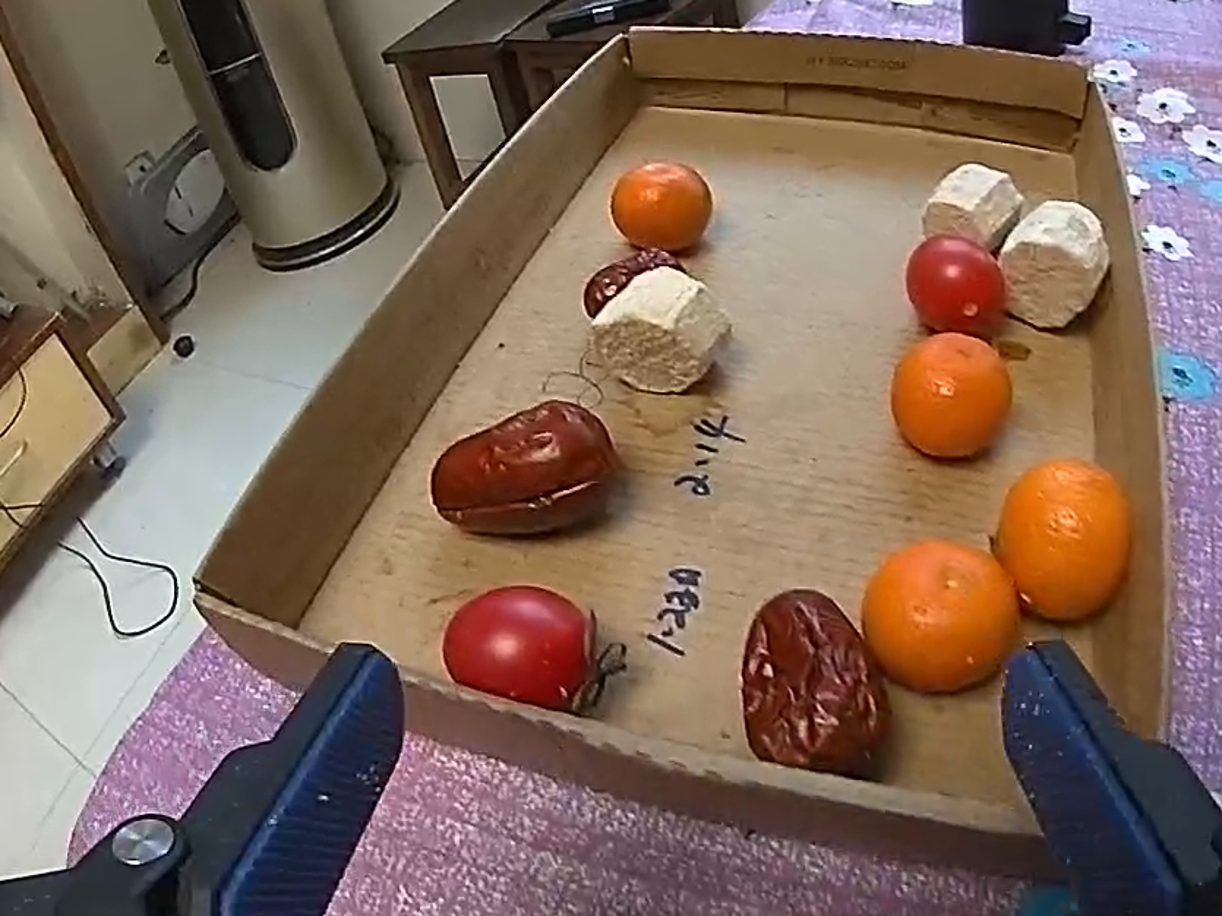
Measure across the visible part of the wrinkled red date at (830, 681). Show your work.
Real span ≈ 2.9 cm
Opposite edges: (741, 681), (883, 681)
Span in pixels = 883 - 741 = 142 px
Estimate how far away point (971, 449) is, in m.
0.22
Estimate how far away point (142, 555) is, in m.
1.31
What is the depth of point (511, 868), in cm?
16.8
